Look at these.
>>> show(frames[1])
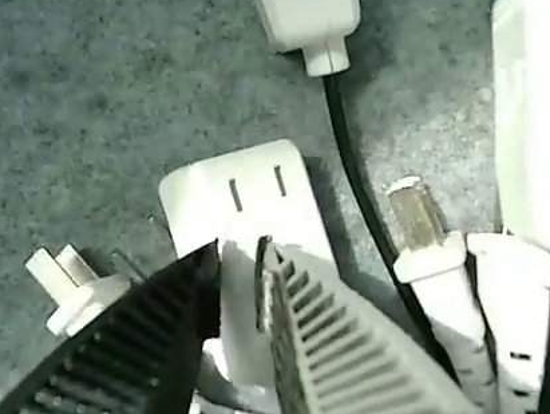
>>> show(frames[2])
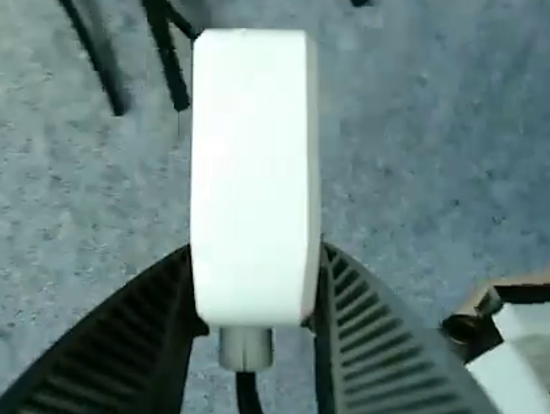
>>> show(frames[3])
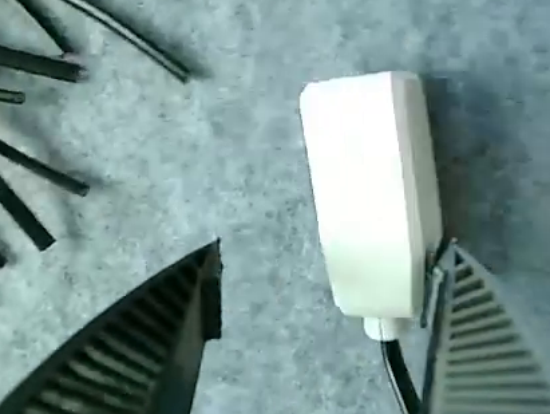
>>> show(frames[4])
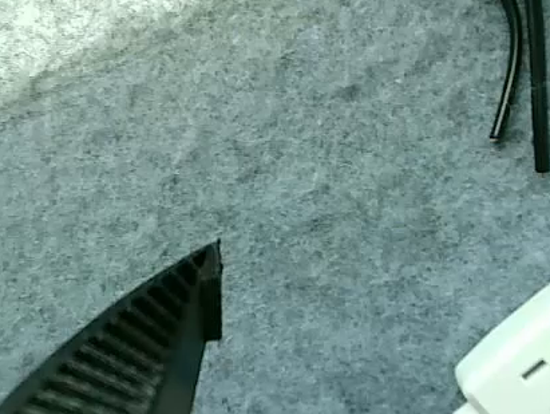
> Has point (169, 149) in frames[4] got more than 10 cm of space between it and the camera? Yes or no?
yes
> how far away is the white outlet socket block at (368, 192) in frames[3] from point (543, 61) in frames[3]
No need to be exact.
approx. 5 cm
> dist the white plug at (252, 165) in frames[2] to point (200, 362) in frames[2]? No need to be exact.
approx. 17 cm
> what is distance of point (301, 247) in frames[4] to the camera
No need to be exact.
approx. 19 cm
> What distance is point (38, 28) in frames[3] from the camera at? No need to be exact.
approx. 16 cm
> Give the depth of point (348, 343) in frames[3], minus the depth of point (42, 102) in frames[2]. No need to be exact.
-4 cm
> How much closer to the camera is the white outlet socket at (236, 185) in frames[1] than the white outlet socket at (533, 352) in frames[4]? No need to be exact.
4 cm
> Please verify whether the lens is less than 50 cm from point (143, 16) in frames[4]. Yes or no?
yes
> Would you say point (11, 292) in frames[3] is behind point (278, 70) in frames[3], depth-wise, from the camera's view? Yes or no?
yes
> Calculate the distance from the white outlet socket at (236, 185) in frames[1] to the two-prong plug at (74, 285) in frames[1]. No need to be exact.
approx. 4 cm
